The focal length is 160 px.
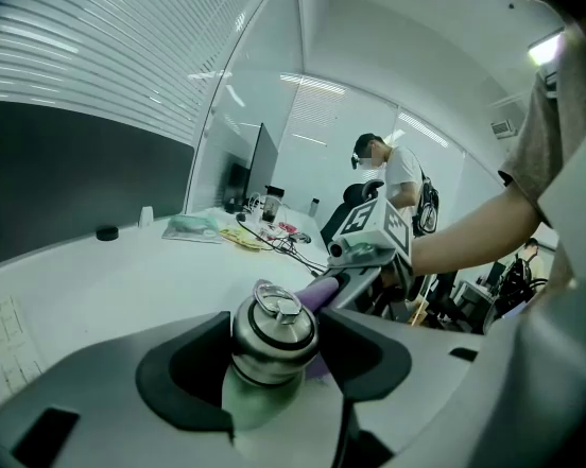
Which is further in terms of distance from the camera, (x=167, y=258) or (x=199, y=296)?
(x=167, y=258)

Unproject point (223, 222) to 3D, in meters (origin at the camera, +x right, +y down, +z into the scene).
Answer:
(-0.273, -0.047, 0.593)

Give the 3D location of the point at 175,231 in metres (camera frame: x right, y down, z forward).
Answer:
(-0.329, -0.007, 0.382)

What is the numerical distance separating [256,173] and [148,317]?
0.80 m

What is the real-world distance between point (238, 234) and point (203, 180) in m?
0.32

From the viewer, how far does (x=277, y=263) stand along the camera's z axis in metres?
0.45

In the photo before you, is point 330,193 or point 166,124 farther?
point 330,193

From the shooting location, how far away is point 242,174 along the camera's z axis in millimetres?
889

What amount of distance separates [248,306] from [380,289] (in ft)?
0.47

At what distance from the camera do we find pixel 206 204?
701 millimetres

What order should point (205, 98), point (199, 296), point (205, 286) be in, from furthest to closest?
point (205, 98), point (205, 286), point (199, 296)

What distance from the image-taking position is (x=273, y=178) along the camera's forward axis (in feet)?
5.86

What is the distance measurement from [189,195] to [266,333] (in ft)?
2.10

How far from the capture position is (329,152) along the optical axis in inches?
66.90

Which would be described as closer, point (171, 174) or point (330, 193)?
point (171, 174)

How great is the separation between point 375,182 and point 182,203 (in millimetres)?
813

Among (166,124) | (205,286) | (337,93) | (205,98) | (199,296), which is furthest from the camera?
(337,93)

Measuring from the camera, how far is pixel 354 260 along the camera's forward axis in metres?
0.19

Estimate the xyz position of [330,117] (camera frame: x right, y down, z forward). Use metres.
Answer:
(0.460, -1.341, 1.607)

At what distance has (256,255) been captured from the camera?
0.45 m

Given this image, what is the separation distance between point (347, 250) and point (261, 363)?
16.2 cm

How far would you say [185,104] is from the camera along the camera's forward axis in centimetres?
36.2

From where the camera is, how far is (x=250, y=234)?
0.57 metres
